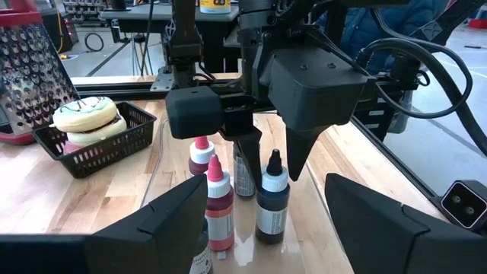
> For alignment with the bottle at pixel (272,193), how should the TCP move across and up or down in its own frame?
Right by 1.6 cm, then down by 7.6 cm.
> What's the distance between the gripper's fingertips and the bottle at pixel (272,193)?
13.6 cm.
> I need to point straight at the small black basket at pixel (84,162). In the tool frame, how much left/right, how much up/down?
Left by 24.7 cm, then down by 9.8 cm.
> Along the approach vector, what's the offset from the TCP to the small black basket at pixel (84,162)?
22.6 cm.
